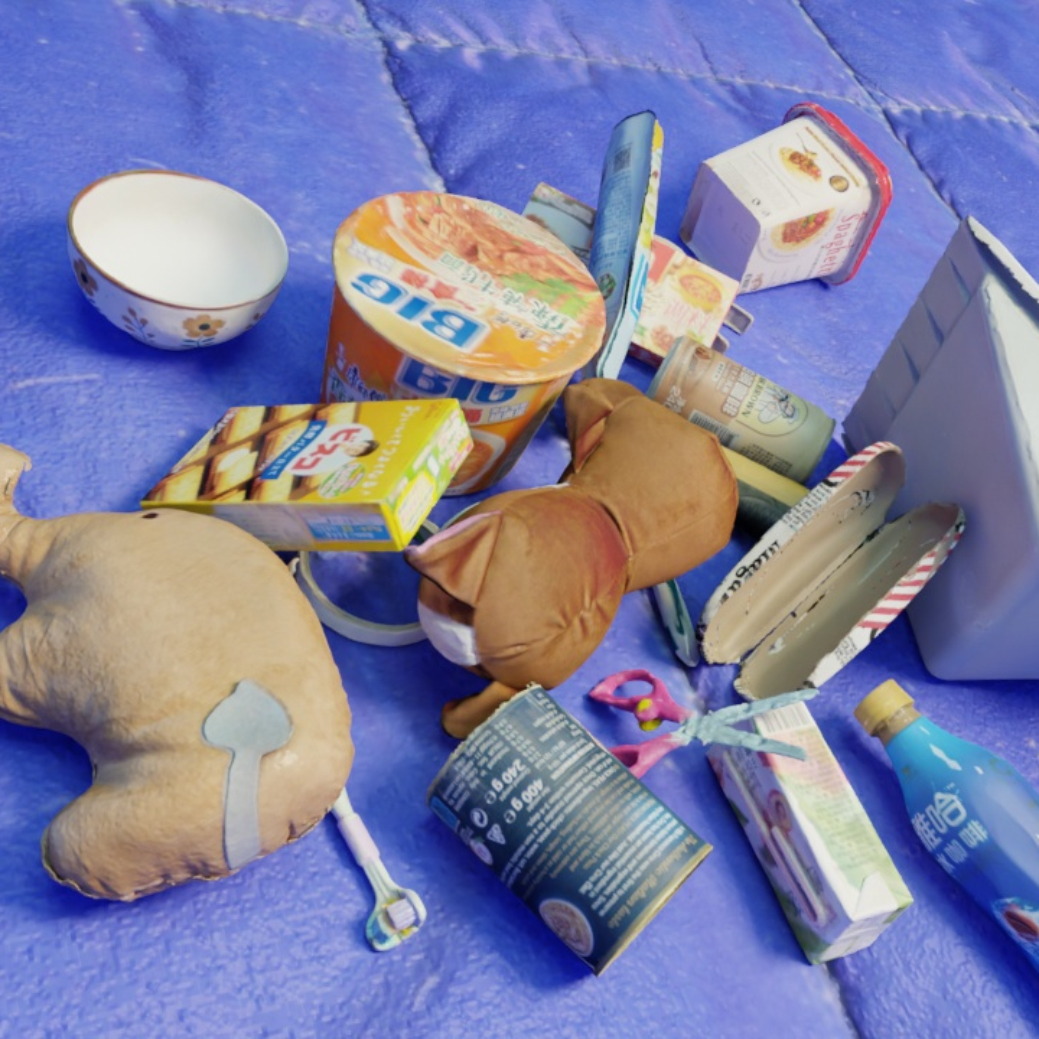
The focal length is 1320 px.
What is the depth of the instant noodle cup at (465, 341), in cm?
73.8
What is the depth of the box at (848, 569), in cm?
73.0
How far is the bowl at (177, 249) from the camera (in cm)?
73.2
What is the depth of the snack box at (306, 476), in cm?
64.8
